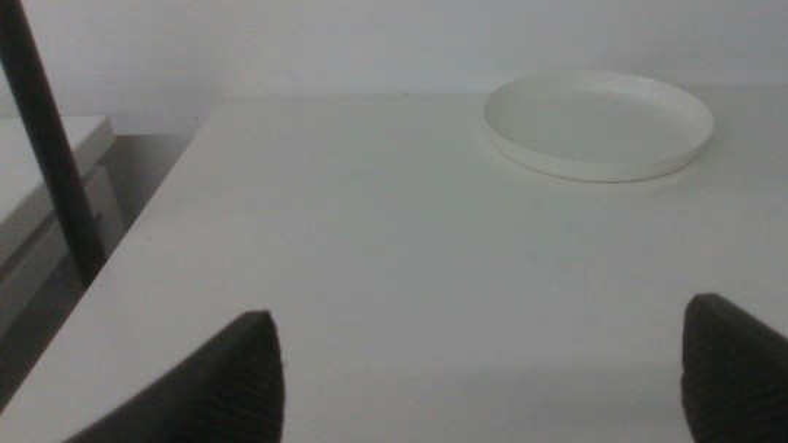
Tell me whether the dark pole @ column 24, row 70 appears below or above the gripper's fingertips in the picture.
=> In the picture, the dark pole @ column 24, row 70 is above the gripper's fingertips.
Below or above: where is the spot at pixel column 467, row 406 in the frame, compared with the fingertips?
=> The spot at pixel column 467, row 406 appears below the fingertips in the frame.
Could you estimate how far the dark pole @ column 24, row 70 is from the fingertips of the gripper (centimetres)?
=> I estimate 38.2 cm.
